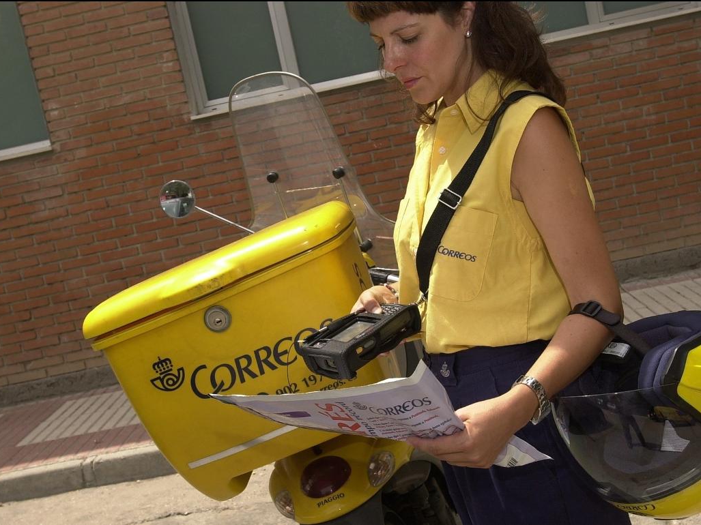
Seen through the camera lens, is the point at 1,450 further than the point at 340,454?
Yes

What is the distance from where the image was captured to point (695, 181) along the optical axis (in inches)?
287

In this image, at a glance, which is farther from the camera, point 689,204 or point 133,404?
point 689,204

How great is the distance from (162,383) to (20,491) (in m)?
3.75

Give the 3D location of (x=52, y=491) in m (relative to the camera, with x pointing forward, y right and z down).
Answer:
(5.36, -1.79, 1.38)

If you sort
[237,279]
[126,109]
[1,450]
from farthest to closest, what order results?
[126,109], [1,450], [237,279]

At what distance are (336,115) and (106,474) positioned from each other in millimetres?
3497

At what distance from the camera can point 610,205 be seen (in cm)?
734

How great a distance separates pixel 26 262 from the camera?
742 cm

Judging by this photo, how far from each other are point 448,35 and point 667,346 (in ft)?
2.28

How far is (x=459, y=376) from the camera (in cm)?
169

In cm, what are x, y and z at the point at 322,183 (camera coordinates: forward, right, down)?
(333, -10, -30)

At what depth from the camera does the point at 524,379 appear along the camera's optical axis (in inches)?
58.8

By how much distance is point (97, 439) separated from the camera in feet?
19.1

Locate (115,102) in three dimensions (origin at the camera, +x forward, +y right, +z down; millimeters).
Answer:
(7284, -1918, -1308)

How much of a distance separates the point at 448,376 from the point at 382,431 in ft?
0.84

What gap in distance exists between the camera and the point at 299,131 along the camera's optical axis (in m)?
3.42

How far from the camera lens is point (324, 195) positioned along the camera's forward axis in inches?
129

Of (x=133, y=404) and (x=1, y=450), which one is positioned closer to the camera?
(x=133, y=404)

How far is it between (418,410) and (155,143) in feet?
20.7

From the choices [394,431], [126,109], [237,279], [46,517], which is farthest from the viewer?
[126,109]

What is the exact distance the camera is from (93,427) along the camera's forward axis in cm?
619

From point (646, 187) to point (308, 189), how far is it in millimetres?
4758
